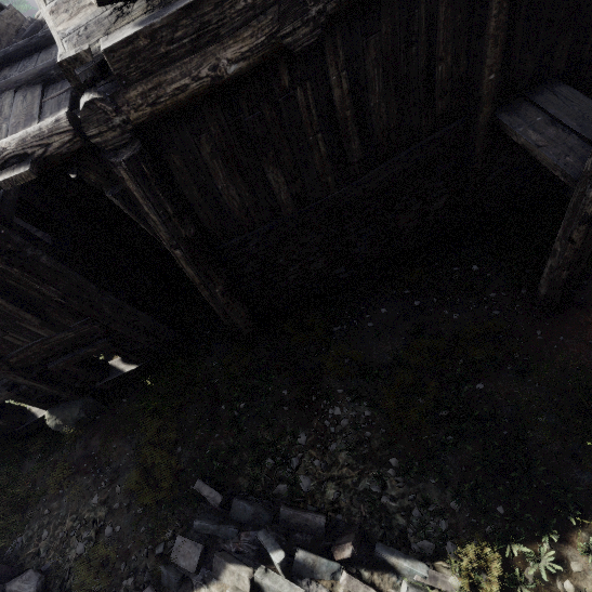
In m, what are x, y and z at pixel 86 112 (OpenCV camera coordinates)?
(-2.39, -2.07, 3.94)

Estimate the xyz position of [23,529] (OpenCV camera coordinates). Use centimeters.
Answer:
(-544, 467, 640)

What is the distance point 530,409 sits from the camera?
5303 millimetres

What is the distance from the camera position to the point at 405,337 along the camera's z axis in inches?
255

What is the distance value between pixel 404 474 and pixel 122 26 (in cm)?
672

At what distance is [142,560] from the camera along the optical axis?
5422 mm

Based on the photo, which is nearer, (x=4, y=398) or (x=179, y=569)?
(x=179, y=569)

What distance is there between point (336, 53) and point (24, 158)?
391cm

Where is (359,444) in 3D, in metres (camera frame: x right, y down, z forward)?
(1.03, 2.43, 5.57)

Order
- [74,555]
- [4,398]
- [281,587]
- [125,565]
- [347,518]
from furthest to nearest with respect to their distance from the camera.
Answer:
1. [4,398]
2. [74,555]
3. [125,565]
4. [347,518]
5. [281,587]

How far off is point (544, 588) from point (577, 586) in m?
0.35

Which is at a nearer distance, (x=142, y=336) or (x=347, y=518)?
(x=347, y=518)

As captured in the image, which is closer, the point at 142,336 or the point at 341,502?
the point at 341,502

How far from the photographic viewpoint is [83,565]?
5443 millimetres

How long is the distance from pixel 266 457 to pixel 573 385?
4792 mm

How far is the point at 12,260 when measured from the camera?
15.7 ft

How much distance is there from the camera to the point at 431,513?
4.80m

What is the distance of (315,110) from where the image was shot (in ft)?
15.7

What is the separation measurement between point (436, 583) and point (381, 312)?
424 cm

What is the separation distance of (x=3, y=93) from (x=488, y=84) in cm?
716

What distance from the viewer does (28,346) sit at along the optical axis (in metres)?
6.10

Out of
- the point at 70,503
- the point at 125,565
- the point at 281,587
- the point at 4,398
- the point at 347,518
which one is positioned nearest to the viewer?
the point at 281,587

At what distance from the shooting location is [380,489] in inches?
201
